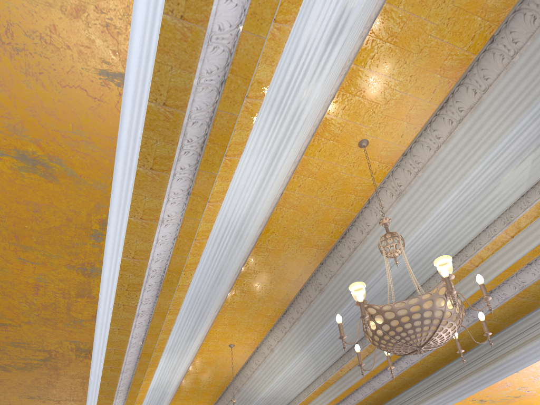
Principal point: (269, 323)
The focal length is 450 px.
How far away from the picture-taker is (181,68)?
2.20 meters

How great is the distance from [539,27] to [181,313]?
4047 mm

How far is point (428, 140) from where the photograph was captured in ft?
13.0

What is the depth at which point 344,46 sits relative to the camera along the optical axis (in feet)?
9.35

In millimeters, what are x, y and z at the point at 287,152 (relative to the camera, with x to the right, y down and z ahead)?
(136, -1318, 3477)

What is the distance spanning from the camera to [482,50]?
3.39m

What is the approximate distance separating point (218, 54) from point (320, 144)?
6.47 feet

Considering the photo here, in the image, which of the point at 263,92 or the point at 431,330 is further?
the point at 431,330

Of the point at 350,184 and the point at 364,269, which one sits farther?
the point at 364,269

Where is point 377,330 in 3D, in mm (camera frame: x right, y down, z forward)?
(718, 47, 3021)

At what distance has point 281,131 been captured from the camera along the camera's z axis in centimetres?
330

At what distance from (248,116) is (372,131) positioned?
1602 millimetres

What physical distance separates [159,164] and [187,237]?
0.78 meters

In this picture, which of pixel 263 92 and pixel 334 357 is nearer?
pixel 263 92

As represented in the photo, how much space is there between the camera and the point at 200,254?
3.92 m

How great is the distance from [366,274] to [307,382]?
2.59 metres

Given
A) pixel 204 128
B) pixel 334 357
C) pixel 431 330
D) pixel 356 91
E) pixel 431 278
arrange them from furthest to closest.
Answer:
pixel 334 357, pixel 431 278, pixel 356 91, pixel 431 330, pixel 204 128

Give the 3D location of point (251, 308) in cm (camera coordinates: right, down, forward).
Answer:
(-25, -22, 630)

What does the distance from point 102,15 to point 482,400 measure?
206 inches

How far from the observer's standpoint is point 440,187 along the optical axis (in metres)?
4.06

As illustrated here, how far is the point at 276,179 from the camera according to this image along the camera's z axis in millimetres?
3718

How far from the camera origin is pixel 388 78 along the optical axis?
11.6 ft

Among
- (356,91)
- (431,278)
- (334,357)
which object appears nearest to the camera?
(356,91)
